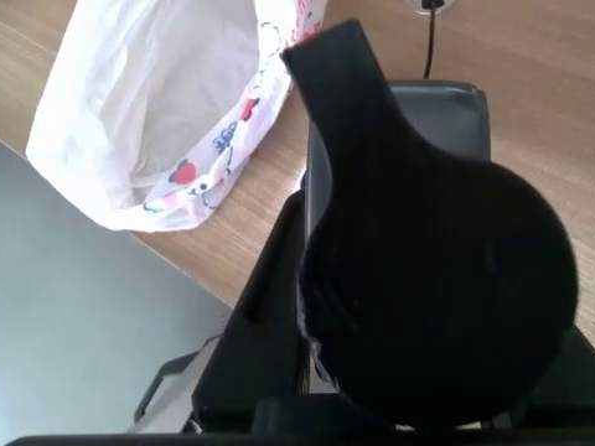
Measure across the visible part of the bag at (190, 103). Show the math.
Actual size: about 20.6 cm
Endpoints: (57, 54), (265, 132)
Size in pixels = sqrt((265 - 57)^2 + (132 - 54)^2) = 222 px
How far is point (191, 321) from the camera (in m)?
1.123
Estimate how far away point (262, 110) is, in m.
0.379
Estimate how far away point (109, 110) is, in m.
0.414
